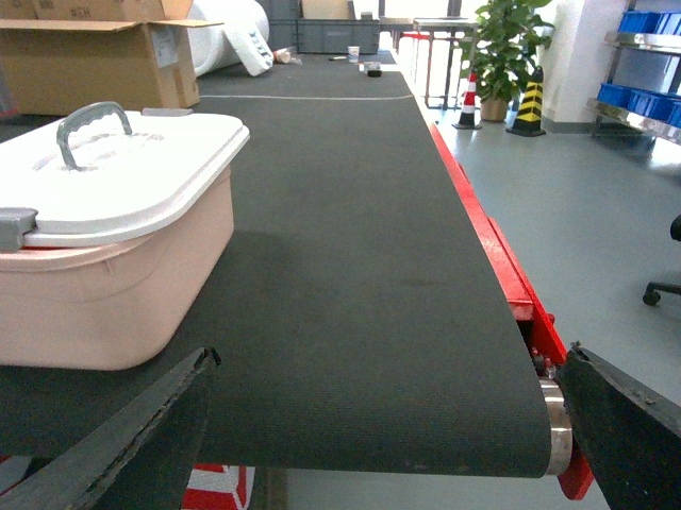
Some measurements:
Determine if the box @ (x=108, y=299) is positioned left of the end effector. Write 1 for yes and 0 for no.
1

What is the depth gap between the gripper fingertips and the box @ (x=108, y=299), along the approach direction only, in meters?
0.189 m.

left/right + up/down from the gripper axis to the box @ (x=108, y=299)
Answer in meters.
Left: 0.196 m and down: 0.117 m.

